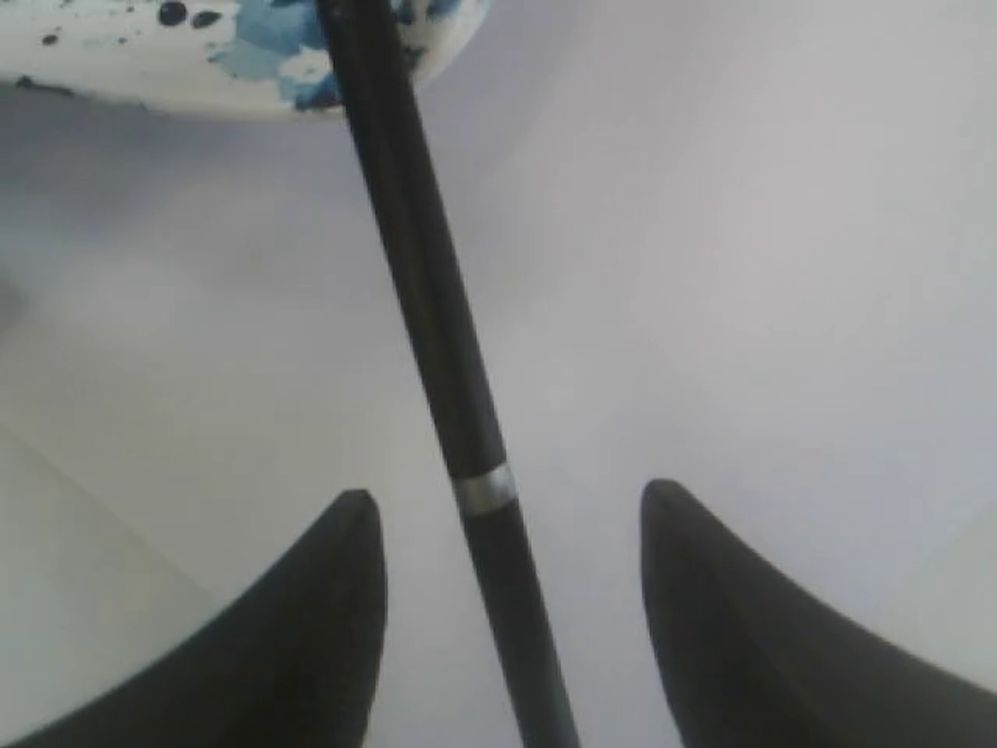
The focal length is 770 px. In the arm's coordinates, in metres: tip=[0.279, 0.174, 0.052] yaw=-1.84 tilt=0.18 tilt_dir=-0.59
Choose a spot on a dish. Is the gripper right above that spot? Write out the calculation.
Dish: pixel (229, 58)
Spot straight below the gripper: (507, 557)
Gap right in the image ≈ -0.046 m
Gap up in the image ≈ 0.077 m
Image right, in the arm's axes = (cos(yaw), sin(yaw)) = (cos(-1.84), sin(-1.84)) = (-0.266, -0.964)
Image up, in the arm's axes = (-sin(yaw), cos(yaw)) = (0.964, -0.266)
Move = gap right × image right + gap up × image up = -0.046 × (-0.266, -0.964) + 0.077 × (0.964, -0.266) = (0.086, 0.024) m
New position = tip + move = (0.279, 0.174) + (0.086, 0.024) = (0.365, 0.198) m
Length of the move = √(0.086² + 0.024²) = 0.089 m
Lined up (within 0.02 m)? 0.089 ≥ 0.02, so no
